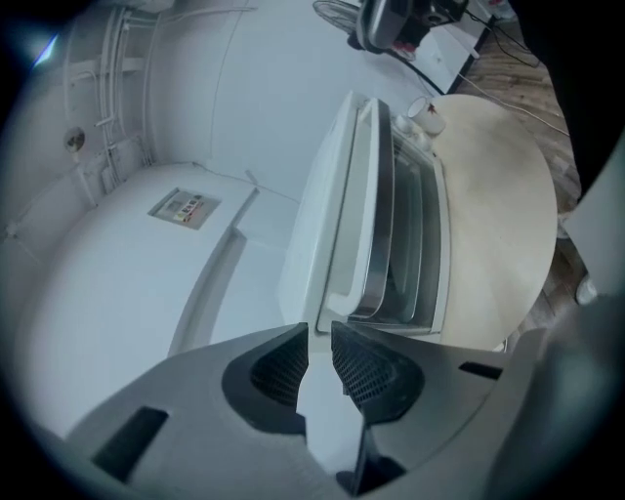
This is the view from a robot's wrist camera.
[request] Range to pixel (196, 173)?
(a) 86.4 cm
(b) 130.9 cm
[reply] b
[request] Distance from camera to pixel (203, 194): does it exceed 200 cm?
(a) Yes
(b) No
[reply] b
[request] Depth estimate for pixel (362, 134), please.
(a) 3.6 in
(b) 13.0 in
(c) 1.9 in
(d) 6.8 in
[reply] d
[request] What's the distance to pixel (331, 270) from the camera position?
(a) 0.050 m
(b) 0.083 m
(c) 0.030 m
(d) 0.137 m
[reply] d
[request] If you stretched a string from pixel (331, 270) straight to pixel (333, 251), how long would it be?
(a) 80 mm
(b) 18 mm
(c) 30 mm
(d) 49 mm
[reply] b
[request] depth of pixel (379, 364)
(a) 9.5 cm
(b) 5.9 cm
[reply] b
